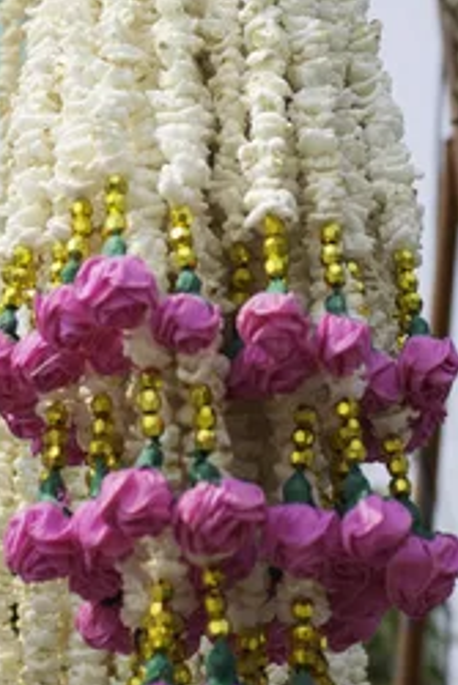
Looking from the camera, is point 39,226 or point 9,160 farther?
point 9,160

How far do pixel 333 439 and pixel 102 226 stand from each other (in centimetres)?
12

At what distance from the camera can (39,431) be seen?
0.71 m

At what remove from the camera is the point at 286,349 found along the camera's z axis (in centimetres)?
65

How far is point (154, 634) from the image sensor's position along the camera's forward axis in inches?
24.7

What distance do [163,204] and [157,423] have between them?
0.30ft

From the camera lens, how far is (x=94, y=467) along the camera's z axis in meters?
0.68

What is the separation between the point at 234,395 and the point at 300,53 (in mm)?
152

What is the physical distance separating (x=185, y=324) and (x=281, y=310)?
36 millimetres

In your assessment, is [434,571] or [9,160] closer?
[434,571]

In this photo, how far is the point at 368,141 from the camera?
29.4 inches

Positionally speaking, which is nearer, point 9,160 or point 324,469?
point 324,469

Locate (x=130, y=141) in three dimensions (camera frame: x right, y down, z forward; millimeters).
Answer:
(-40, -81, 709)

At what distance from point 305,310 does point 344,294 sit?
0.06 feet

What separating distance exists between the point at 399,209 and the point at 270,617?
179 mm

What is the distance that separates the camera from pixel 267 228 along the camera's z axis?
0.69 metres

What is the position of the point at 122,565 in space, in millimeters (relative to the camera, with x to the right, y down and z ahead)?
(-38, 80, 648)

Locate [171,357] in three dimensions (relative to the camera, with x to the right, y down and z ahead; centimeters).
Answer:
(-2, 1, 67)

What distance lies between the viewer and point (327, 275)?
69 centimetres

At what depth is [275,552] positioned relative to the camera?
642 mm

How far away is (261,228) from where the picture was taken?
0.69 metres
